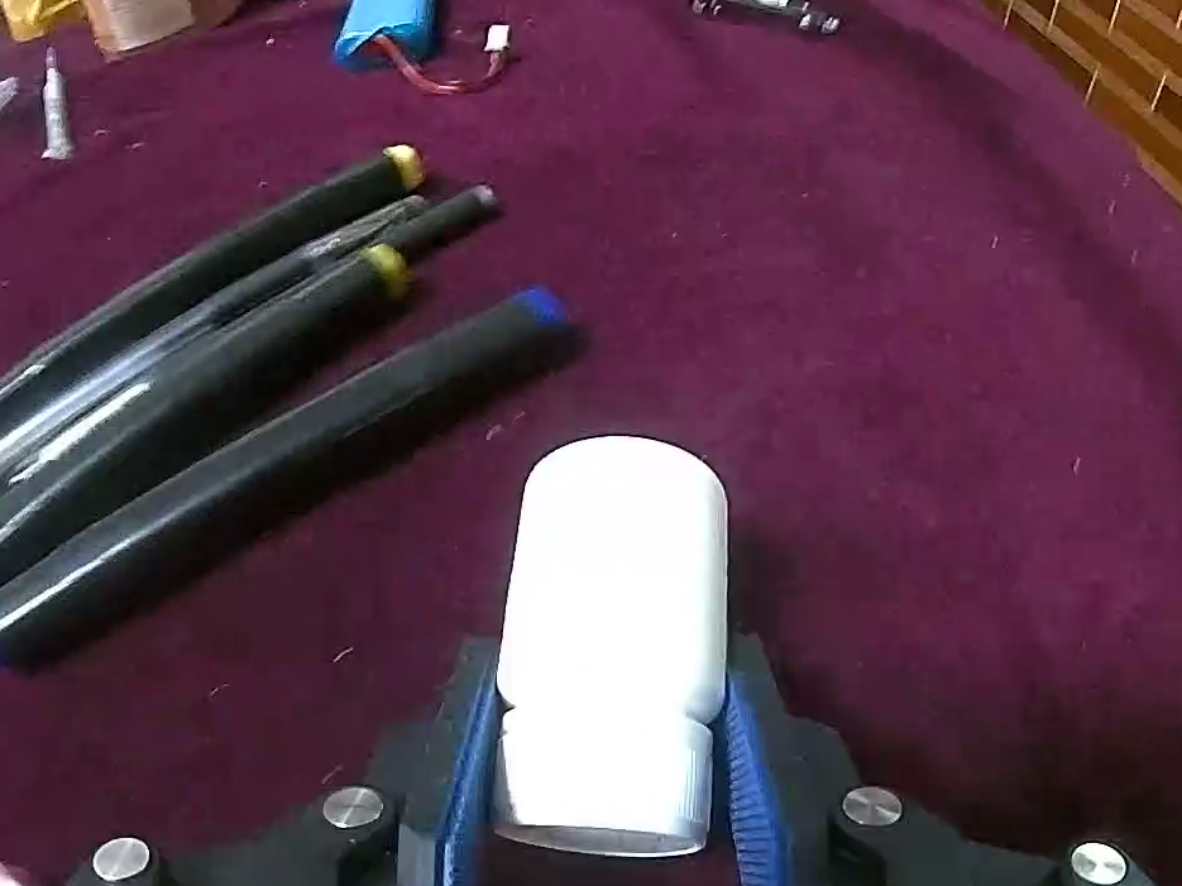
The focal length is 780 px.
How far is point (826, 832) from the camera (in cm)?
7.5
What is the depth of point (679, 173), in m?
0.211
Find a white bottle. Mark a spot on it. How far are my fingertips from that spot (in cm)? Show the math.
Where the fingertips would meet: at (606, 679), depth ~ 12.9 cm
White bottle: at (612, 657), depth ~ 9.9 cm
Forward = object depth - fingertip depth = 9.9 - 12.9 = -3.0 cm
Right of the fingertips ~ 0.0 cm
Down from the fingertips ~ -1.2 cm
Straight-line distance = sqrt(forward**2 + right**2 + down**2) = sqrt((-3.0)**2 + 0.0**2 + (-1.2)**2) = 3.2 cm
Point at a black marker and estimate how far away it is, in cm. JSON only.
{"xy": [304, 451], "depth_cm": 14.5}
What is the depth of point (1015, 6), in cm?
78.7
